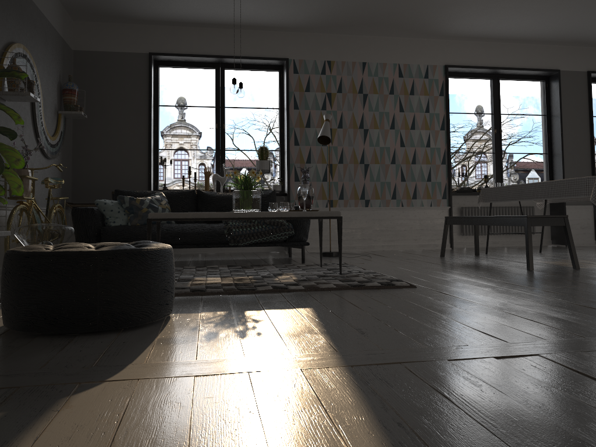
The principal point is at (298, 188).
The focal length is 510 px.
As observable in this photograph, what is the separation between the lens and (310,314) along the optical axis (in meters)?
2.45

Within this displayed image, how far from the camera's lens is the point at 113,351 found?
5.89 ft

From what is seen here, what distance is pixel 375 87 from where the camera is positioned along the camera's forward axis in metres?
7.20

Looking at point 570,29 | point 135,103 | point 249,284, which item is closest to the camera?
point 249,284

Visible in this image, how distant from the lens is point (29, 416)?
1.20m

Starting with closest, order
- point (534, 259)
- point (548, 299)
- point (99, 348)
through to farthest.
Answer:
point (99, 348)
point (548, 299)
point (534, 259)

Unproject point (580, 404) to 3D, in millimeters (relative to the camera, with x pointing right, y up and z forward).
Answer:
(681, -522, 1241)

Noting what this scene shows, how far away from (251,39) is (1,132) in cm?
411

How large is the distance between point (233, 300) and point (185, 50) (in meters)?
4.71

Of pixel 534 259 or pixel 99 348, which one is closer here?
pixel 99 348

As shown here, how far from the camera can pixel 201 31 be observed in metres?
6.83

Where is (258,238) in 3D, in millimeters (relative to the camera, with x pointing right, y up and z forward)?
(-389, -494, 5023)

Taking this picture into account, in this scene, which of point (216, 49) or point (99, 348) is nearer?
point (99, 348)

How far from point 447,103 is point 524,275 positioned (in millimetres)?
3871

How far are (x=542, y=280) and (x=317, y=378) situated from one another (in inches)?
106

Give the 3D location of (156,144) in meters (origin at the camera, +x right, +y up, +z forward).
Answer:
(-1.88, 0.59, 6.84)

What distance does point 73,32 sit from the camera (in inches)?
258

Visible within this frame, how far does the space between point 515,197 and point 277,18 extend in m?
3.59

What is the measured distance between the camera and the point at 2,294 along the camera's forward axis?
2.13 meters

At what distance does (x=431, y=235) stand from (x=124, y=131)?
436 centimetres

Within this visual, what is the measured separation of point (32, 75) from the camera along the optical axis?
4.96m

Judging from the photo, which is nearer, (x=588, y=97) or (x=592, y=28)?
(x=592, y=28)

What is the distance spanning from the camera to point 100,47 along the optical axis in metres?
6.60
